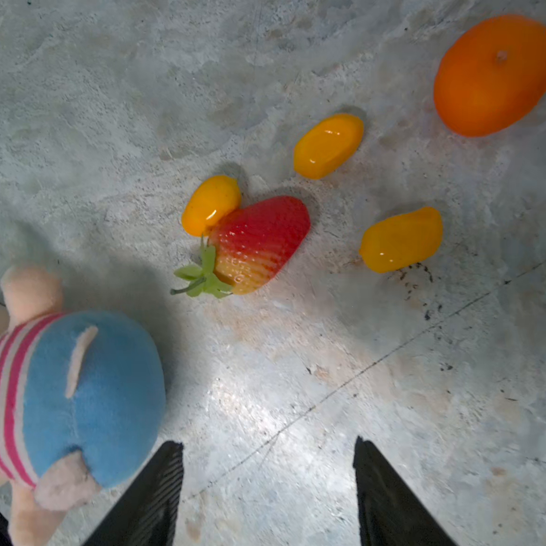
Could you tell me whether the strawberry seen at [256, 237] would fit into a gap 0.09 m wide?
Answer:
Yes.
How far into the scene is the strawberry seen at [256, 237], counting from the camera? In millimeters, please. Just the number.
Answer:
155
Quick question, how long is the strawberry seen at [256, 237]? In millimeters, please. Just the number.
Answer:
65
